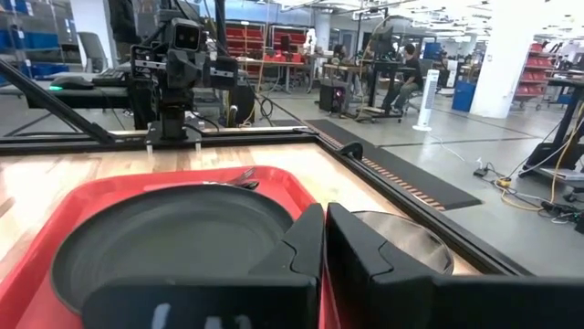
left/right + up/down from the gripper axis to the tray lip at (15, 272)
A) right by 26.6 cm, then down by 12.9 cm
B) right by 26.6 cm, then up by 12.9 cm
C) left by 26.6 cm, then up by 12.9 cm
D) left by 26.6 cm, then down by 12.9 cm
D
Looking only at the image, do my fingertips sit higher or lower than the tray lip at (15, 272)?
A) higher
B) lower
A
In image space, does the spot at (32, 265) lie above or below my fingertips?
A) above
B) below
B
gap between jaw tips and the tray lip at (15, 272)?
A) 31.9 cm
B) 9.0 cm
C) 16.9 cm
A
